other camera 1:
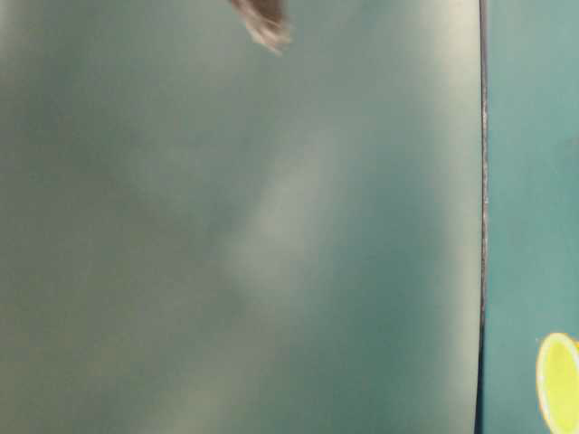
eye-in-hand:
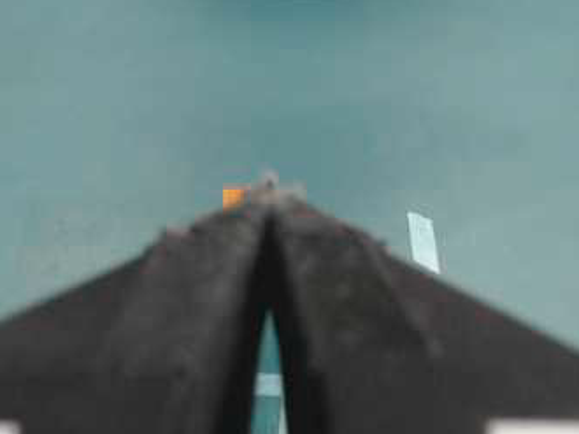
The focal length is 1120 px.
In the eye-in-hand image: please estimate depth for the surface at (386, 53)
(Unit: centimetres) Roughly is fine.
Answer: The surface at (386, 53) sits about 70 cm away.
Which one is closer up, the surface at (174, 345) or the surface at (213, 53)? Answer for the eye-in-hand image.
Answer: Looks like the surface at (174, 345).
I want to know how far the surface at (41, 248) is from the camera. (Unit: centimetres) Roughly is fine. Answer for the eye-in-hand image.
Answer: Depth: 55 cm.
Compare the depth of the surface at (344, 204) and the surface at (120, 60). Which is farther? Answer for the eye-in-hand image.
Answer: That would be the surface at (120, 60).
